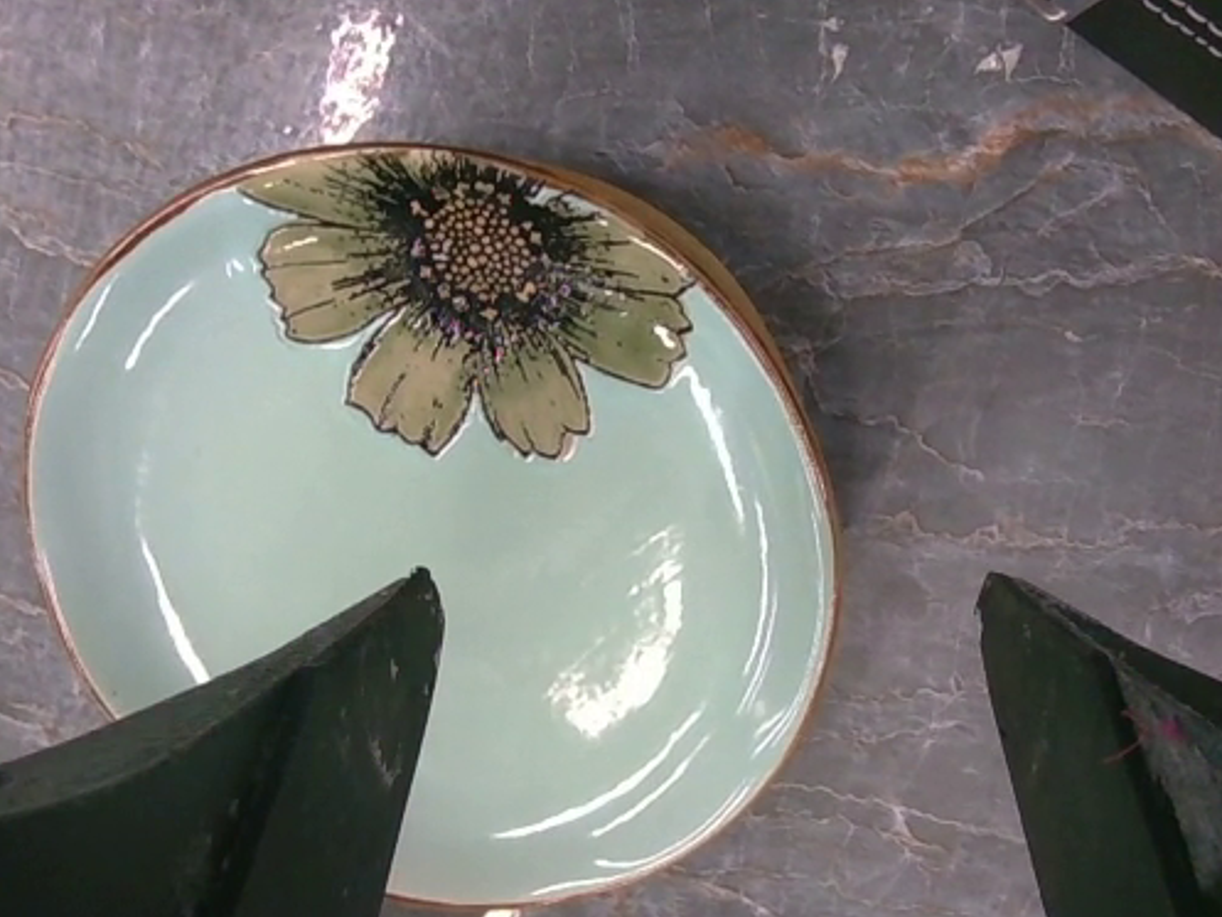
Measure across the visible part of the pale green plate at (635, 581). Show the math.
True size ≈ 19.1 cm
Edge pixels: (100, 278), (797, 730)
Apparent size = √((797 − 100)² + (730 − 278)²) = 831 px
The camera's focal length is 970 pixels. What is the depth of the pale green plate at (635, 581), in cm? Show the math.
Distance = focal length × true size ÷ apparent size = 970 × 19.1 ÷ 831 = 22.3 cm
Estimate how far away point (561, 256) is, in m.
0.215
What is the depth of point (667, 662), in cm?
24.4
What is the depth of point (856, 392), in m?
0.250
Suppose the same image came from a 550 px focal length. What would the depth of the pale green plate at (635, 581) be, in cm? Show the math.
Distance = focal length × true size ÷ apparent size = 550 × 19.1 ÷ 831 = 12.6 cm
